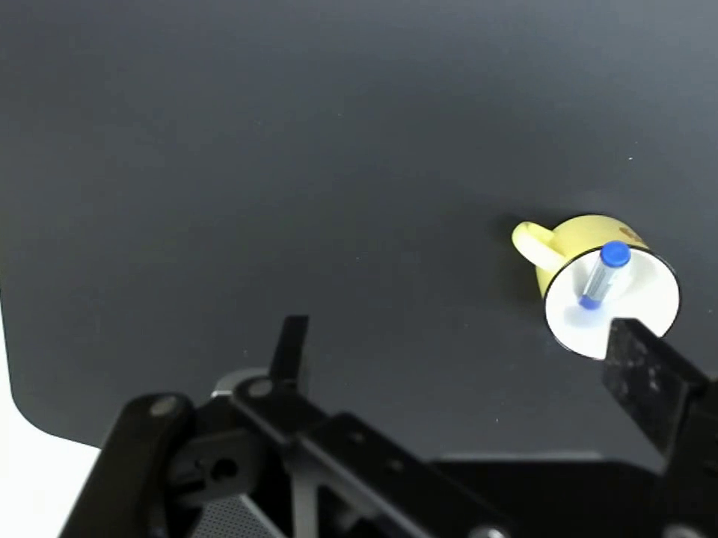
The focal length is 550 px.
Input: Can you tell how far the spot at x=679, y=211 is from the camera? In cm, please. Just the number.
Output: 45.0
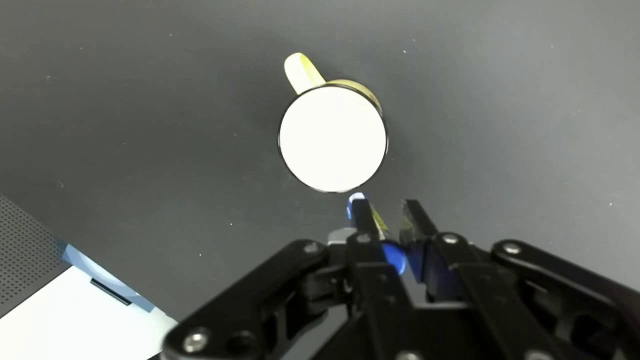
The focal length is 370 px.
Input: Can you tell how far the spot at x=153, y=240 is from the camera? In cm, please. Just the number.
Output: 49.4
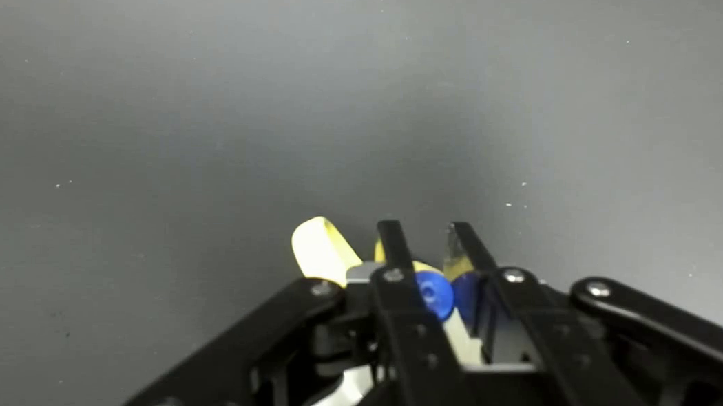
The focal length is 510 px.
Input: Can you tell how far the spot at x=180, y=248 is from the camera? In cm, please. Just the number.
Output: 27.1
